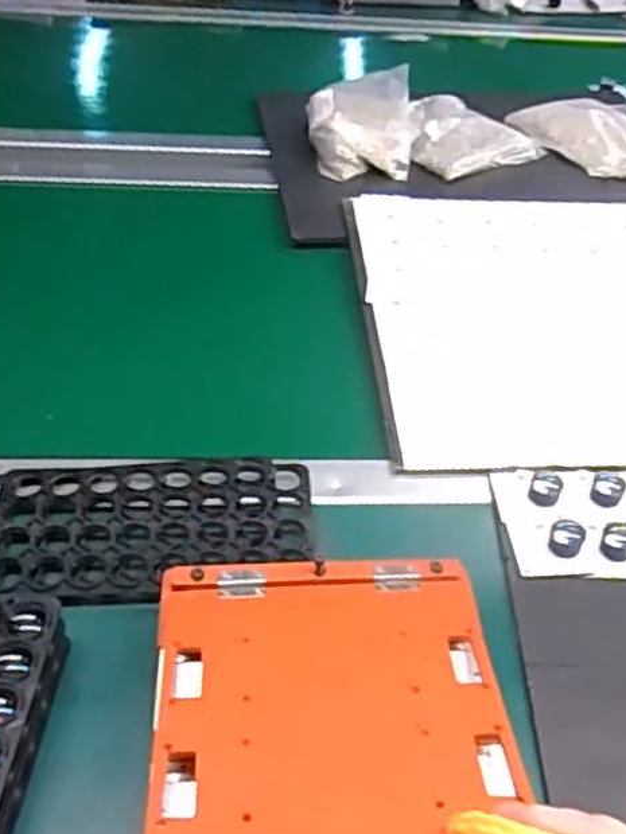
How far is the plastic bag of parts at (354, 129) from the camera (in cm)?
93.0
